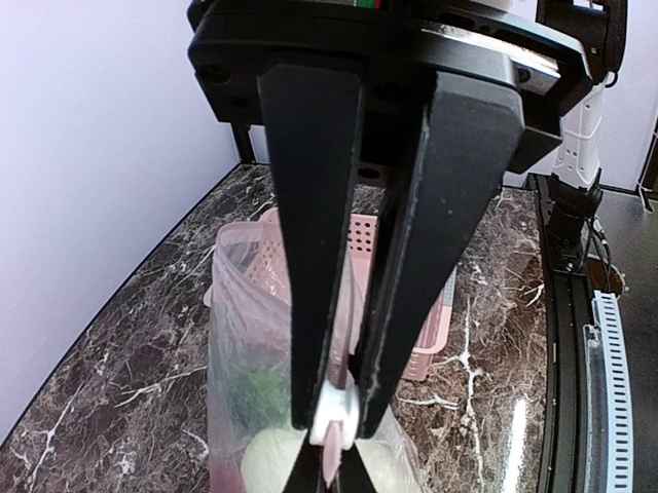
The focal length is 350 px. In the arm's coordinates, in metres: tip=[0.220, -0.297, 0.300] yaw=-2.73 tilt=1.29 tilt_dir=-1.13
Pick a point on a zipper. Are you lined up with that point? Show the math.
Zipper: pixel (334, 422)
Going straight down, the gripper lands at: (328, 434)
Error right in the image ≈ 0.005 m
Error up in the image ≈ -0.006 m (measured parallel to the ground, though from here the point appears above the landing spot)
Image right, in the arm's axes = (cos(yaw), sin(yaw)) = (cos(-2.73), sin(-2.73)) = (-0.916, -0.400)
Image up, in the arm's axes = (-sin(yaw), cos(yaw)) = (0.400, -0.916)
Move = error right × image right + error up × image up = 0.005 × (-0.916, -0.400) + (-0.006) × (0.400, -0.916) = (-0.007, 0.003) m
Goal = tip + move = (0.220, -0.297) + (-0.007, 0.003) = (0.213, -0.294) m
Distance to move = √((-0.007)² + 0.003²) = 0.008 m
Lined up (within 0.02 m)? 0.008 < 0.02, so yes
